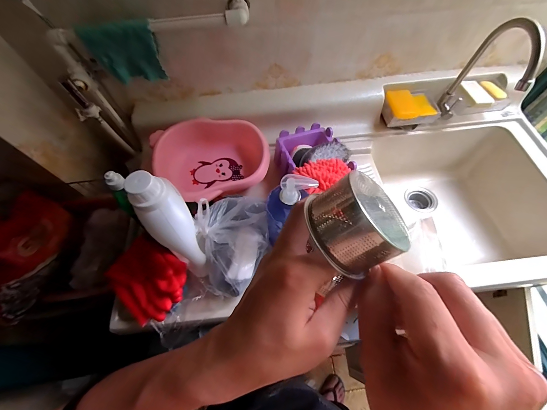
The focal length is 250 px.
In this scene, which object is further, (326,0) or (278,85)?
(278,85)

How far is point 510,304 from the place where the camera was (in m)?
0.834

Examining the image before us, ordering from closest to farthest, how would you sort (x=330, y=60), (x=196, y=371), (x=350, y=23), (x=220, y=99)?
(x=196, y=371)
(x=350, y=23)
(x=330, y=60)
(x=220, y=99)

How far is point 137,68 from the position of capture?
1.874 feet

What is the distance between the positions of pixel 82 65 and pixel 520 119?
1228 millimetres

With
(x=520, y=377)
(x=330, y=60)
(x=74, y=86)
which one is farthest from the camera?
(x=330, y=60)

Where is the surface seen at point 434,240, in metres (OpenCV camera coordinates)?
(0.308, 0.067, 0.476)

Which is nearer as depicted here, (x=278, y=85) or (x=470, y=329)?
(x=470, y=329)

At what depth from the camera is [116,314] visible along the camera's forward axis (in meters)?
0.533

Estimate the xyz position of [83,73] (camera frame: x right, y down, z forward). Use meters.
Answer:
(-0.438, -0.305, 0.573)

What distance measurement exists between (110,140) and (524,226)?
4.067 feet

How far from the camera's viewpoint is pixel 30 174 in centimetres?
60.9

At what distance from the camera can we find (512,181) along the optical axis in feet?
2.594

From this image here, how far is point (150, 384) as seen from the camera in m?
0.193

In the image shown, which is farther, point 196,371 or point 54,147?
point 54,147

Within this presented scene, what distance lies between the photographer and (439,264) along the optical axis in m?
0.461

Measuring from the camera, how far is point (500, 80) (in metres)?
0.745

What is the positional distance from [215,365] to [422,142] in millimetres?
944

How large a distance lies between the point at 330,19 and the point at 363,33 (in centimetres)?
10.7

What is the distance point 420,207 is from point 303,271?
924mm

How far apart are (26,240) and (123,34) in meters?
0.487

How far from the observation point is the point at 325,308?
18.0 centimetres

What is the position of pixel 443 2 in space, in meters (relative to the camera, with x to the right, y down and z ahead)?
(0.418, -0.499, 0.611)
